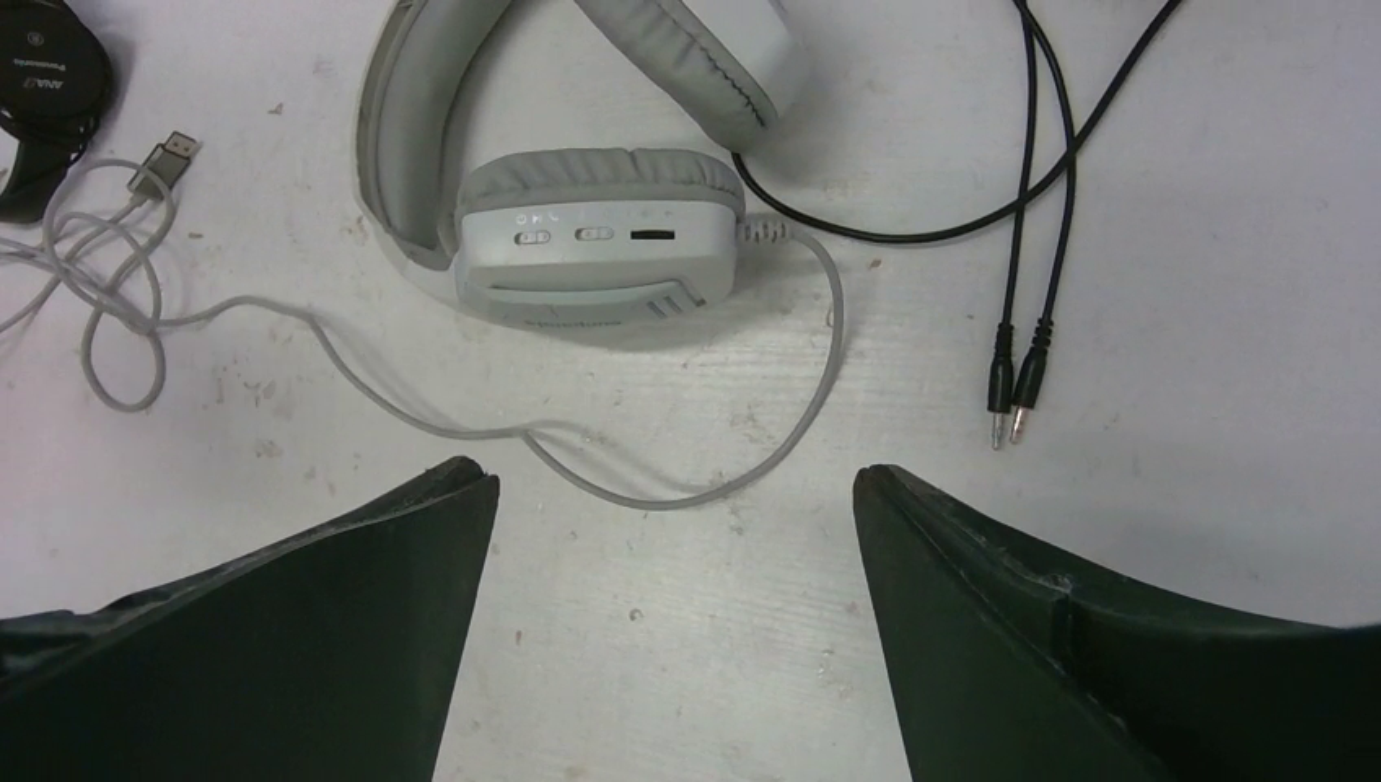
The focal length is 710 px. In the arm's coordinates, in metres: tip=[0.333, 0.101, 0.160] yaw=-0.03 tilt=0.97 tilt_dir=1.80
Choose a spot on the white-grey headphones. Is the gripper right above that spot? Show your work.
White-grey headphones: pixel (596, 228)
Where the gripper would land: (804, 452)
Gap right in the picture ≈ -0.052 m
Gap up in the picture ≈ 0.075 m
Picture right, in the arm's axes = (cos(yaw), sin(yaw)) = (cos(-0.03), sin(-0.03)) = (1.000, -0.030)
Picture up, in the arm's axes = (-sin(yaw), cos(yaw)) = (0.030, 1.000)
Move = gap right * picture right + gap up * picture up = -0.052 * (1.000, -0.030) + 0.075 * (0.030, 1.000) = (-0.050, 0.077) m
Target = tip + move = (0.333, 0.101) + (-0.050, 0.077) = (0.283, 0.178) m
Distance to move = sqrt((-0.050)^2 + 0.077^2) = 0.092 m
Lined up (within 0.02 m)? 0.092 >= 0.02, so no
